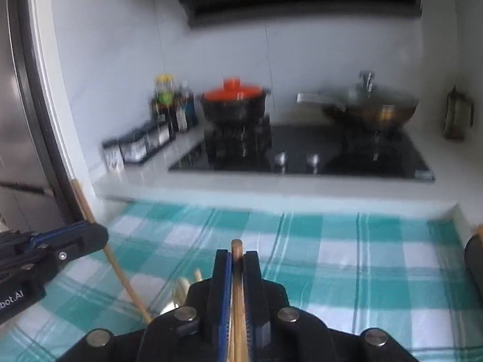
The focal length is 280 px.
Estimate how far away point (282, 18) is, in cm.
94.9
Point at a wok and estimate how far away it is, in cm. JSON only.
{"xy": [376, 108], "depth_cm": 64.2}
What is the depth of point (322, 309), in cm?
41.0
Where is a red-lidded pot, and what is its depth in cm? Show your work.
Position in the image: (238, 104)
Endpoints: (200, 101), (264, 101)
Apparent span = 264 − 200 = 64 px
Physical span ≈ 20.2 cm
Distance = focal length × physical span / apparent span = 280 × 20.2 / 64 = 88.4 cm
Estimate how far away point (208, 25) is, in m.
0.999
